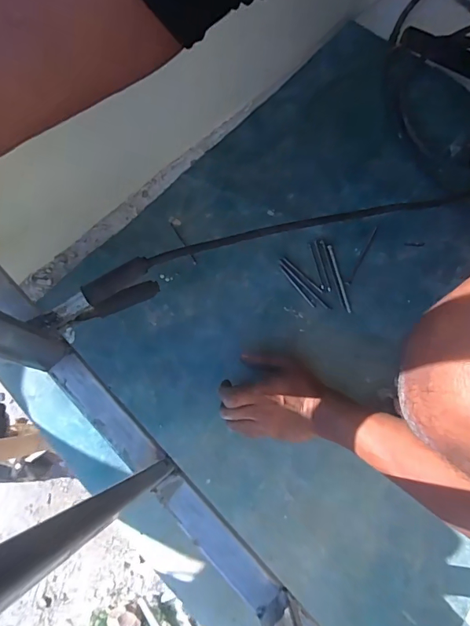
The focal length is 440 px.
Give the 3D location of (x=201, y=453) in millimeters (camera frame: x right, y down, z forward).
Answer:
(-41, 175, 548)

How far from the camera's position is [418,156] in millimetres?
654

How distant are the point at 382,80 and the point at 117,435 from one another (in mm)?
639

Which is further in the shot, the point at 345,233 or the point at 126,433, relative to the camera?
the point at 345,233

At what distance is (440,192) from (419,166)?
2.10 inches

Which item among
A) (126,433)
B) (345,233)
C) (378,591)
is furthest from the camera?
(345,233)

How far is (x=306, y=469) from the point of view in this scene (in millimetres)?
549

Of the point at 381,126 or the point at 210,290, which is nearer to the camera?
the point at 210,290

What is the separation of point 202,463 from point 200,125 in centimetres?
49.1

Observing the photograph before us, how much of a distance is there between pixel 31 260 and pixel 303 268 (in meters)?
0.369

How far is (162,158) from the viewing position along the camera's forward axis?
0.685 metres

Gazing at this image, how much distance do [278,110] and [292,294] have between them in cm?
29.4

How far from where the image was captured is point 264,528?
0.533 meters

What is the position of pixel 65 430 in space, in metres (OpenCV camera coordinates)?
(-0.209, 0.146, 0.549)

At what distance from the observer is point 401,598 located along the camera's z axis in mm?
517

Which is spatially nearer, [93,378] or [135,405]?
[93,378]

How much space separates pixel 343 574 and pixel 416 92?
2.270ft

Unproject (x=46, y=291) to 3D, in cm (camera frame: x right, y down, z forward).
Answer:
(-25.1, -2.8, 58.8)

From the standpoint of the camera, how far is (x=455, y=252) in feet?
2.029

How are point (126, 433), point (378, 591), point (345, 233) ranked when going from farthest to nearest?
point (345, 233) → point (378, 591) → point (126, 433)

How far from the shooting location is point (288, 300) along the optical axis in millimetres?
593

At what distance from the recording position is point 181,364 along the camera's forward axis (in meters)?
0.573

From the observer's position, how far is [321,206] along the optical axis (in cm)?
62.8
